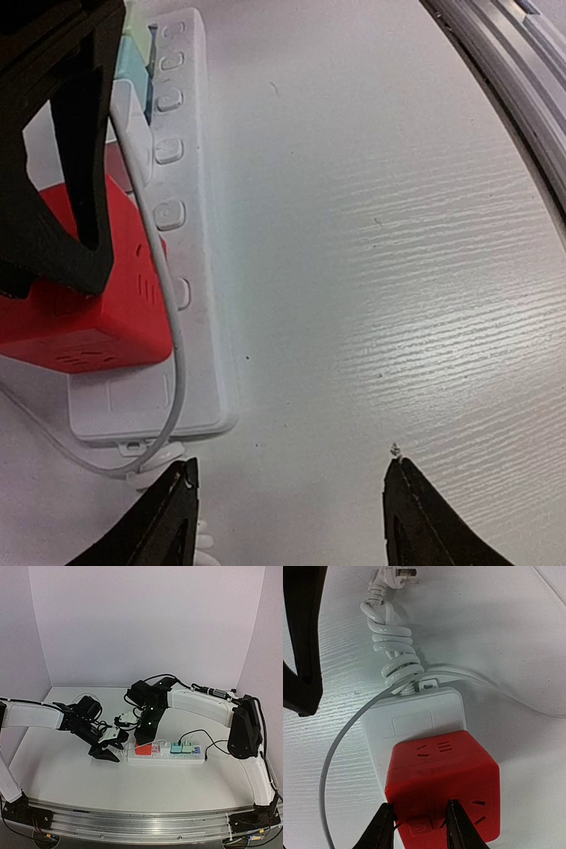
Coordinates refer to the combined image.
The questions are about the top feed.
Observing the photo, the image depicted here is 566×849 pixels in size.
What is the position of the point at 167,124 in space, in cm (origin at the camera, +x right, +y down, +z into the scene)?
(-6.7, -9.1, 21.3)

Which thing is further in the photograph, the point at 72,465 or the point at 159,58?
the point at 159,58

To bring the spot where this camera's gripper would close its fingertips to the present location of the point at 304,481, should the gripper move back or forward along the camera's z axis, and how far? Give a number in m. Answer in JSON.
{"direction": "forward", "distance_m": 0.076}

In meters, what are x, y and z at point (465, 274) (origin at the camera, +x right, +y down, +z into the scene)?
(0.096, -0.004, 0.198)

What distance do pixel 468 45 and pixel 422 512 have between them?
32.9 centimetres

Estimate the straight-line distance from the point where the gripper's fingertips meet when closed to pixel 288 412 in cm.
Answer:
8.9

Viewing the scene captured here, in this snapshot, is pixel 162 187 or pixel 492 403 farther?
pixel 162 187

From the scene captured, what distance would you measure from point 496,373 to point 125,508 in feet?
0.652

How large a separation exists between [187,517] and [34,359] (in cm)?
9.0

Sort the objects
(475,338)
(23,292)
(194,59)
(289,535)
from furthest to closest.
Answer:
(194,59) → (475,338) → (289,535) → (23,292)

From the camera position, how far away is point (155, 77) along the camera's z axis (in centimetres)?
22.9

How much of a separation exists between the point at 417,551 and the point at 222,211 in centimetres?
19.3

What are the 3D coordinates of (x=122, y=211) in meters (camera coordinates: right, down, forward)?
(-0.059, -0.026, 0.138)

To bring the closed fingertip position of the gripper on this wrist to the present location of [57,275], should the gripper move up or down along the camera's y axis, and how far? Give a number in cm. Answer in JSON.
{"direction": "up", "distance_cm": 5.3}

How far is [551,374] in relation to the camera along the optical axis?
174 millimetres

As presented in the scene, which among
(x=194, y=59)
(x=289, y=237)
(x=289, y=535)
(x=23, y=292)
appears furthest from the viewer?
(x=194, y=59)

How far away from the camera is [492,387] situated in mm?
176

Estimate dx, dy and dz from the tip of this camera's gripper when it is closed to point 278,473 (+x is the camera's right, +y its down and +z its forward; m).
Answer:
(-0.004, 0.037, 0.079)

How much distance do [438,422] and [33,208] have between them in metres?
0.181

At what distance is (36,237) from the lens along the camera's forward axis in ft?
0.234

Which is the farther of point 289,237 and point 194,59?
point 194,59

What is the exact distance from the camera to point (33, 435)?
0.613ft

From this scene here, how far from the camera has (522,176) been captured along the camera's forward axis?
0.216 m

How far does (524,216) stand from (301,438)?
177 mm

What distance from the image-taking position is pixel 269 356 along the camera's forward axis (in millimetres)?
193

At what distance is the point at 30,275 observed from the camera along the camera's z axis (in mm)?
116

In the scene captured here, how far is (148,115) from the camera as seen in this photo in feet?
0.698
